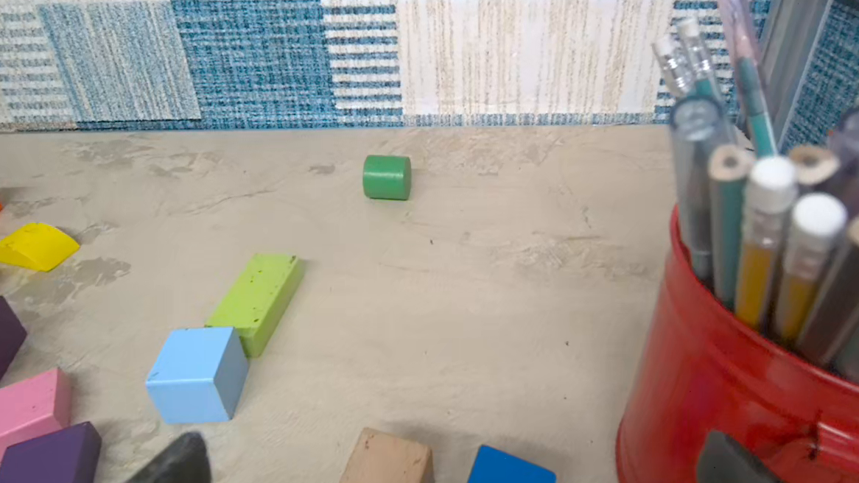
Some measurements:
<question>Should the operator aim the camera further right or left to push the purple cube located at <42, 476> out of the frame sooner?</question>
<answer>Right.</answer>
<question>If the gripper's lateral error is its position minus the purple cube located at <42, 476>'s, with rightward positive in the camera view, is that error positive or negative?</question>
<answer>Positive.</answer>
